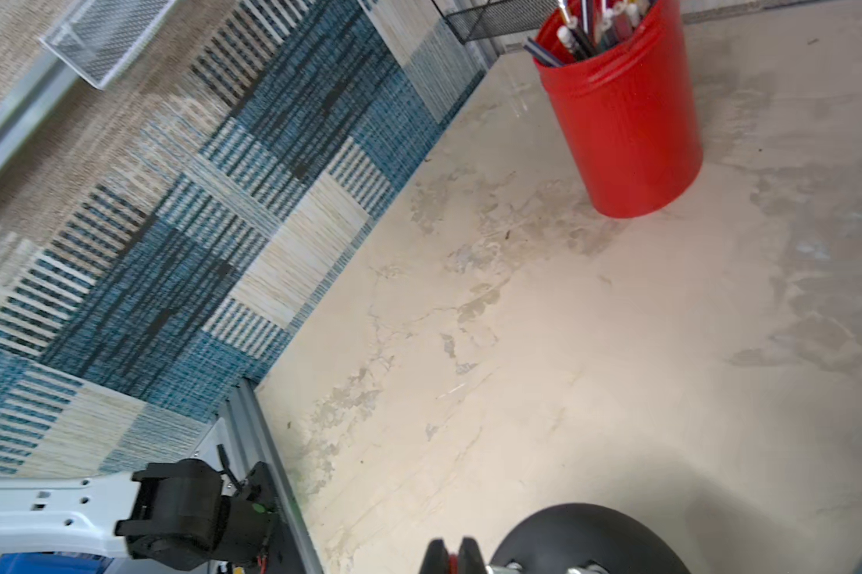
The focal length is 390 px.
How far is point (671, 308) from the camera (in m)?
0.324
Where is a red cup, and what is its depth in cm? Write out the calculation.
Location: (628, 119)
Edge pixels: (558, 120), (692, 98)
Span in the image = √((692 − 558)² + (120 − 98)²) = 136 px
Physical span ≈ 10.5 cm
Depth = focal length × physical span / span in the image = 390 × 10.5 / 136 = 30.1 cm
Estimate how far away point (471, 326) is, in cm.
44.7
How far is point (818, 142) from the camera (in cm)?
31.6
